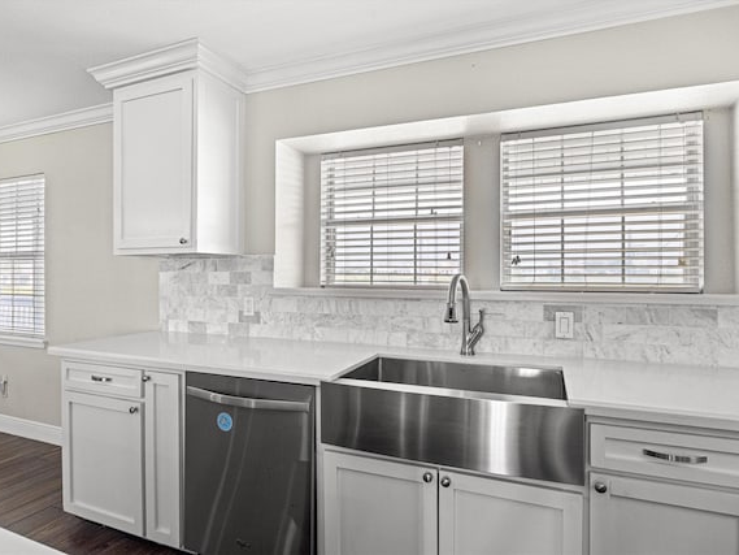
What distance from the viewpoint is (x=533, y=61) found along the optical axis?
216 cm

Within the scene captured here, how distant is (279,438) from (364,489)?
379 mm

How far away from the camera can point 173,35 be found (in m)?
2.35

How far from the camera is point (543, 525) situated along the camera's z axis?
58.4 inches

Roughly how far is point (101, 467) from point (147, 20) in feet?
6.88

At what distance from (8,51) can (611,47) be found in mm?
2953

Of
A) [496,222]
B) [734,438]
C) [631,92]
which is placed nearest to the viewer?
[734,438]

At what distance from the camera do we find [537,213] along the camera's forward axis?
2.32 m

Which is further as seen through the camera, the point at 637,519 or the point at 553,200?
the point at 553,200

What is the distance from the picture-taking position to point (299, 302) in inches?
106

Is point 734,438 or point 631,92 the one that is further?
point 631,92

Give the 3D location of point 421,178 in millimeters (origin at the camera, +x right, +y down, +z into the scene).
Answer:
(284, -538, 2594)

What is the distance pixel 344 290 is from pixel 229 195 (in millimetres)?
867

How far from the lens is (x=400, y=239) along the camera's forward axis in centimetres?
265

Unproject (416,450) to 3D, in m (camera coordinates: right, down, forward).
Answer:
(0.16, 0.59, 1.63)

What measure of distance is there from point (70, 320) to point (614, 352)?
3605mm

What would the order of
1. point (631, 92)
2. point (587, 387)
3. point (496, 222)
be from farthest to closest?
point (496, 222), point (631, 92), point (587, 387)

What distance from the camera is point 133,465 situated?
218 centimetres

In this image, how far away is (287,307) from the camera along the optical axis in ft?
8.93

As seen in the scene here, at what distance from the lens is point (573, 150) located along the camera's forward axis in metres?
2.28

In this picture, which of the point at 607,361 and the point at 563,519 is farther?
the point at 607,361

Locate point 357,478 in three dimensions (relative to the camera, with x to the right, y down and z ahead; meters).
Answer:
(-0.04, 0.73, 1.73)

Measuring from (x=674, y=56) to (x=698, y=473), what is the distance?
63.3 inches
